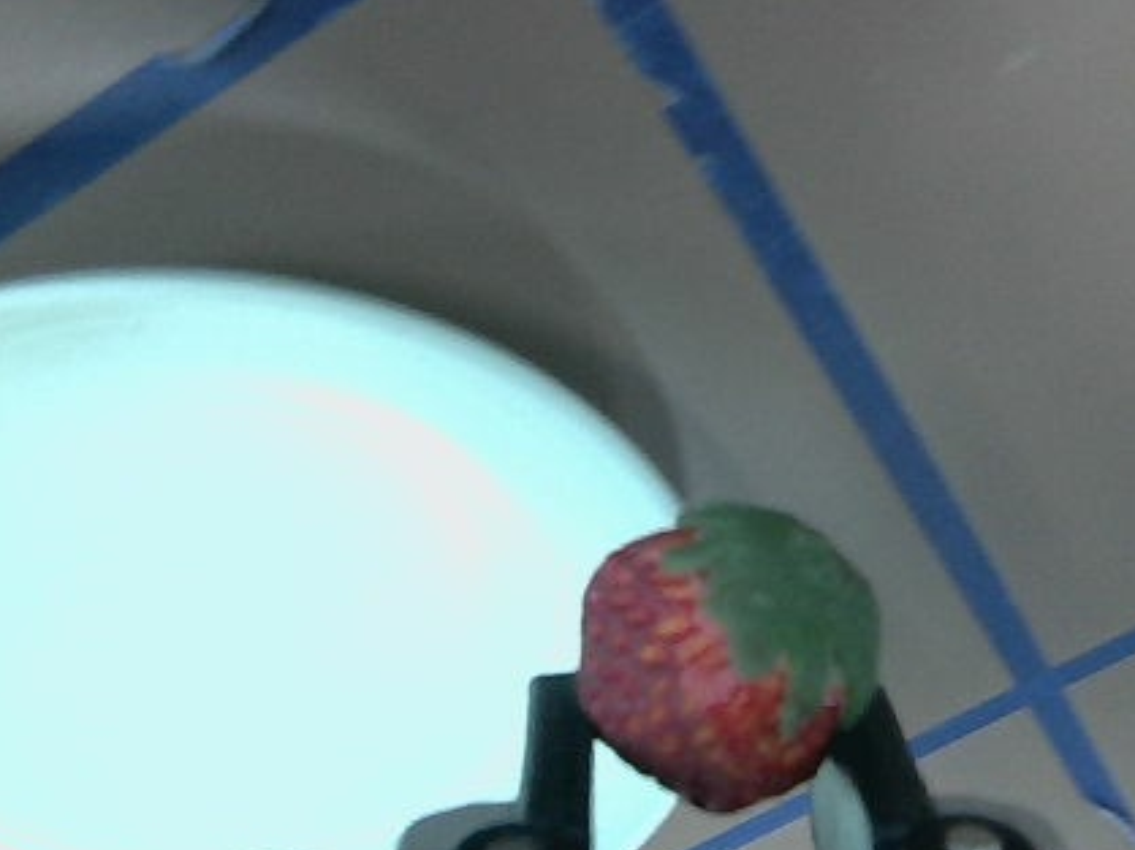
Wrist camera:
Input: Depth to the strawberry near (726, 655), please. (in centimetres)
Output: 12.8 centimetres.
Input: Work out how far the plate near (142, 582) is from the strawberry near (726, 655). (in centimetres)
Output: Roughly 14.8 centimetres in a straight line.
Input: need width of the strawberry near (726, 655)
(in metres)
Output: Something like 0.032 metres.
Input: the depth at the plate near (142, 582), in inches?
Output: Looks like 9.3 inches.
